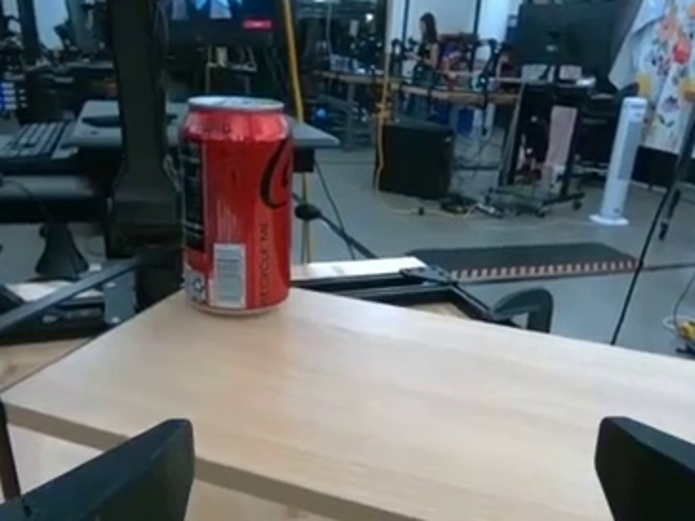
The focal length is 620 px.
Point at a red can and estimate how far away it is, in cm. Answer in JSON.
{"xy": [233, 203], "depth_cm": 34.9}
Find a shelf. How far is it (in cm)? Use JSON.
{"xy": [464, 407], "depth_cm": 30.7}
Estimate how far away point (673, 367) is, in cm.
35.8
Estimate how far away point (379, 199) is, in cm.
463.8
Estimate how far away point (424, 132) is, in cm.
451.6
